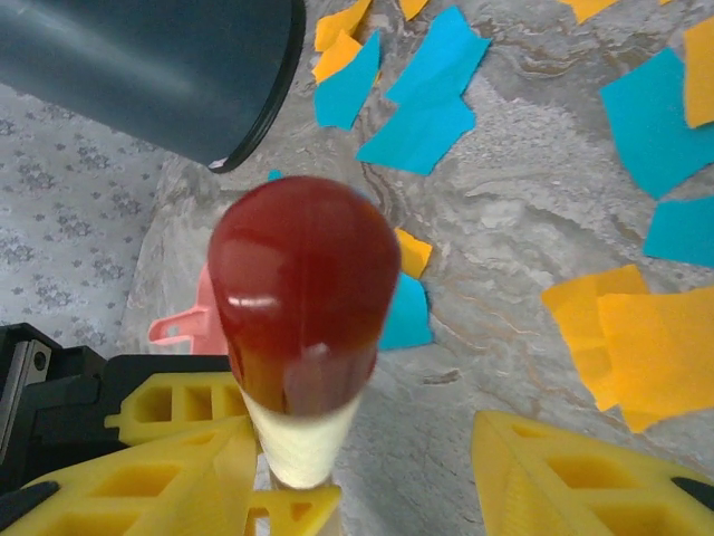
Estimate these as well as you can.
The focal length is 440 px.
Seen from the camera, the spot at x=646, y=212 lies at a depth of 7.0 inches.
Relative to the camera, the pink plastic dustpan at pixel x=184, y=323 sits at a depth of 16.8 inches.
Measured from the camera, the spot at x=520, y=67 is 9.4 inches away.
